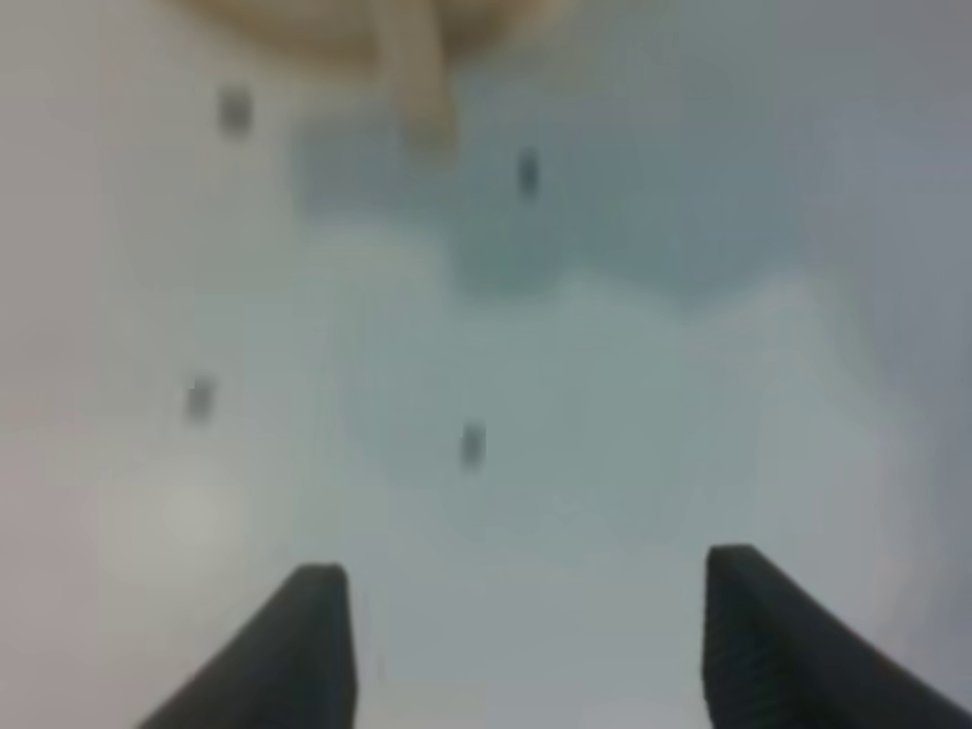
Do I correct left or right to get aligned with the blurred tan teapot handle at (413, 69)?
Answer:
Left
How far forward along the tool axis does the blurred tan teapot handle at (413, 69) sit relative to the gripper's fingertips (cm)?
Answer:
12.4 centimeters
